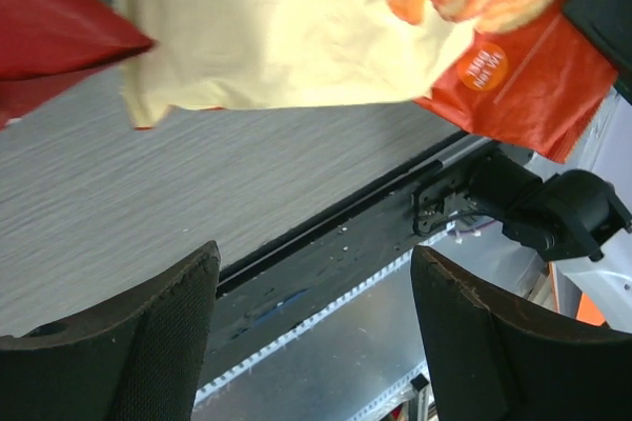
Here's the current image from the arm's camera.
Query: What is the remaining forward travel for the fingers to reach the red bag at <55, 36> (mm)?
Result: 55
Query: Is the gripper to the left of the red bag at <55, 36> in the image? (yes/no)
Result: no
